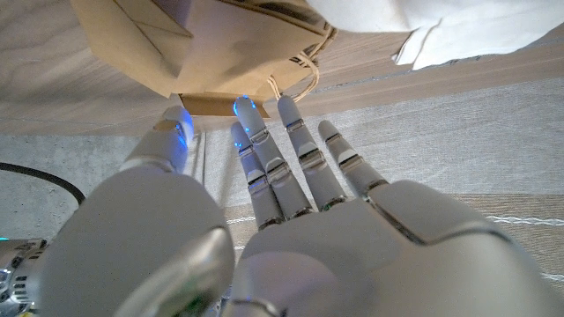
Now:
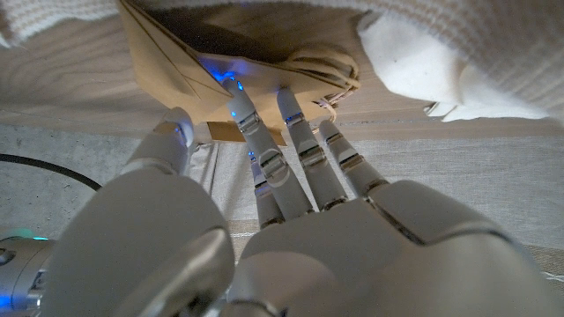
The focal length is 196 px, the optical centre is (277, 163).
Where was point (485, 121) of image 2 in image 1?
[460, 66]
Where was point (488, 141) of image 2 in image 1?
[473, 94]
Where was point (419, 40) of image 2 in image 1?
out of view
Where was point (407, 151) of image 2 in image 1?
[393, 115]
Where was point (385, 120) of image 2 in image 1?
[359, 79]
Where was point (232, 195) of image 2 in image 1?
[224, 182]
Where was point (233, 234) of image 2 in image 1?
[229, 221]
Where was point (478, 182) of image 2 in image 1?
[464, 138]
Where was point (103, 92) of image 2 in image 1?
[45, 75]
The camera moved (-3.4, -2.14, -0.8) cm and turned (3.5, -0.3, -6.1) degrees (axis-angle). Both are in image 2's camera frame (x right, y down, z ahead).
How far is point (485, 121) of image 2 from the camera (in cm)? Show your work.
Same point in image 1: (460, 66)
Lens distortion: small, but non-square pixels can throw off triangulation
Estimated depth ≈ 29.4 cm
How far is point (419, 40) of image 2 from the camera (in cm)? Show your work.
Same point in image 1: out of view, so can't triangulate
Estimated depth ≈ 9.2 cm
